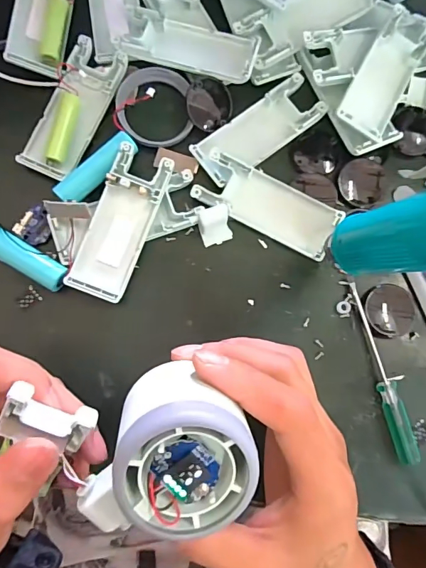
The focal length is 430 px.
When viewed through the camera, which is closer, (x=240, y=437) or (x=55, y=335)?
(x=240, y=437)

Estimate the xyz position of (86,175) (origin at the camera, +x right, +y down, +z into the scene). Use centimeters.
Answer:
(-9.0, -7.8, 30.7)

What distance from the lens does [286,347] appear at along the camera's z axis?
0.246 metres

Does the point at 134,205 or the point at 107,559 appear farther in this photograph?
the point at 107,559

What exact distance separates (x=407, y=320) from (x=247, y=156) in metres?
0.167

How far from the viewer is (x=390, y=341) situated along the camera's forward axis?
0.999 ft

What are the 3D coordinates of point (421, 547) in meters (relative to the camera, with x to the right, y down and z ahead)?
(0.368, 0.462, 0.777)

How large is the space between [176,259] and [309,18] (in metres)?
0.211

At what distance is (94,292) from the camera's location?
11.60 inches

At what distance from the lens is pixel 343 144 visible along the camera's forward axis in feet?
1.060

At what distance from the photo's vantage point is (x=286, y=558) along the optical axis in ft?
0.695

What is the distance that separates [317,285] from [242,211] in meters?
0.076

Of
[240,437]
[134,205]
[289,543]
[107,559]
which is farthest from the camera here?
[107,559]

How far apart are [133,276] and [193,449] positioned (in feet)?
0.519

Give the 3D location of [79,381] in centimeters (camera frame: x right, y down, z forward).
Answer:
(-9.1, 6.6, 30.3)

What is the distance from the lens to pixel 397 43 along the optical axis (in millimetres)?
318

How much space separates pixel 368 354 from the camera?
307 millimetres

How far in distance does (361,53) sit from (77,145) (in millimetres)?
223

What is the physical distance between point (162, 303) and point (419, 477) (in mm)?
212

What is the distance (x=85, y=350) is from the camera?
30.6 cm

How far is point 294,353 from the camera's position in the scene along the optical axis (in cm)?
24.4

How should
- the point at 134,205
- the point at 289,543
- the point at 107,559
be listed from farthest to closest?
1. the point at 107,559
2. the point at 134,205
3. the point at 289,543

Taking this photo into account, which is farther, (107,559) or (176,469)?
(107,559)
